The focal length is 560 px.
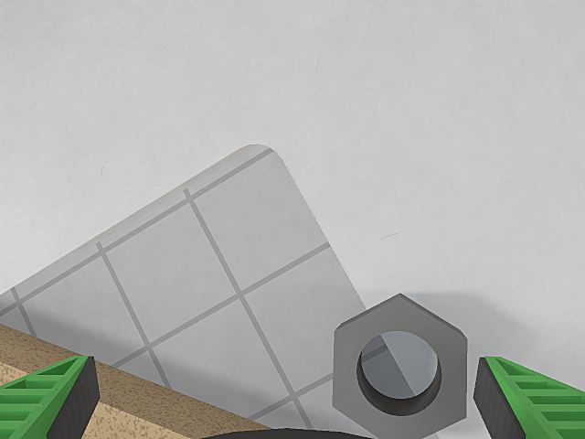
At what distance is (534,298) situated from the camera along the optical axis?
0.177 metres

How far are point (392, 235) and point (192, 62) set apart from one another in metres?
0.096

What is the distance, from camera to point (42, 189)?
0.213 metres

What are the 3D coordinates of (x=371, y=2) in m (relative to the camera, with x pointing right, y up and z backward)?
(0.027, 0.075, -0.193)

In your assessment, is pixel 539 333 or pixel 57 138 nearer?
pixel 539 333

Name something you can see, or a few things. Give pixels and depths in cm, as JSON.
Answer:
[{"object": "nut", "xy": [388, 410], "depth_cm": 16.7}]

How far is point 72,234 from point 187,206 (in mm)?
47

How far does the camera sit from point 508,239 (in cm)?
17.9

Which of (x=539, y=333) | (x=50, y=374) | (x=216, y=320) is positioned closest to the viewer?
(x=50, y=374)

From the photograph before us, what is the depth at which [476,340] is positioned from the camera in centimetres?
17.9

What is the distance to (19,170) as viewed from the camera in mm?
215

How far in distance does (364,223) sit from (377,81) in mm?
49

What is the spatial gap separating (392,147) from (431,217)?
0.088ft

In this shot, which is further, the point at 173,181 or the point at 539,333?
the point at 173,181

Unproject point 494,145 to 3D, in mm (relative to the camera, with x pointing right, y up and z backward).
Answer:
(66, 24, -182)

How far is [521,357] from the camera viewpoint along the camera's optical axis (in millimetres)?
176

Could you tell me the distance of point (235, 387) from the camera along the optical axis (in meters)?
0.193

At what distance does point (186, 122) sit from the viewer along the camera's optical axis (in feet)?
0.667
